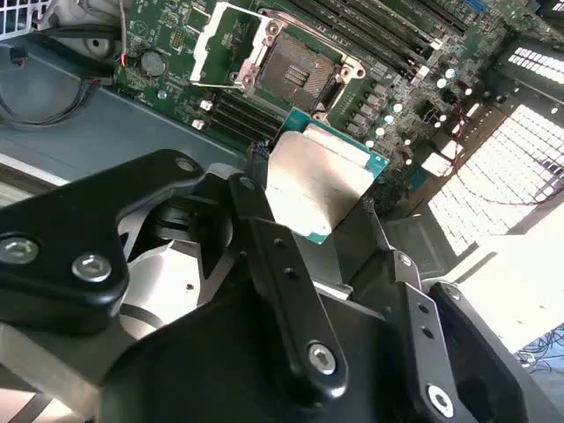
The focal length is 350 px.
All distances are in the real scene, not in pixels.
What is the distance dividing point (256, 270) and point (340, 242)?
3.11 inches

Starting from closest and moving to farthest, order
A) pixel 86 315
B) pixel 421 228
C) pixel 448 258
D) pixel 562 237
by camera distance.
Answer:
pixel 86 315 → pixel 562 237 → pixel 448 258 → pixel 421 228

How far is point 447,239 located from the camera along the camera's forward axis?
0.954 ft

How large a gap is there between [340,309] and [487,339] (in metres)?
0.043

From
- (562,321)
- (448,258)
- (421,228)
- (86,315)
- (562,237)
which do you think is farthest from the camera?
(562,321)

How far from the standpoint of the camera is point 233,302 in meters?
0.074

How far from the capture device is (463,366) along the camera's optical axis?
9.5 centimetres

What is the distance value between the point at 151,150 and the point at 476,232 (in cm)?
26.3

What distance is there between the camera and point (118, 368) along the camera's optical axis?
0.057 m

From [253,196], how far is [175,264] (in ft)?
1.152

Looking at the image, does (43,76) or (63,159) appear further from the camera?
(43,76)

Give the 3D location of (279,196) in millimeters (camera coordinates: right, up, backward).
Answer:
(-1, 6, -159)

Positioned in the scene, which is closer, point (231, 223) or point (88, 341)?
point (88, 341)

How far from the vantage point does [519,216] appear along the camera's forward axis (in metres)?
0.236

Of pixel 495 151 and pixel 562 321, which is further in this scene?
pixel 562 321

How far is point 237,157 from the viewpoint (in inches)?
13.48

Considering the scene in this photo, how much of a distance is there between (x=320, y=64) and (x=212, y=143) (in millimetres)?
123

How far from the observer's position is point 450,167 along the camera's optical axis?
1.047ft

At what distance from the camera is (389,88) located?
1.013ft

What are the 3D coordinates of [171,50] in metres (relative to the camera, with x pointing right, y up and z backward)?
(-0.094, 0.136, -0.296)

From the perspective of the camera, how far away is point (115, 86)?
0.312 metres

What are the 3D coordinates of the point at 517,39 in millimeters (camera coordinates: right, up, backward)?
(191, 137, -278)

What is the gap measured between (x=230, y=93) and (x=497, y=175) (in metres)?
0.233
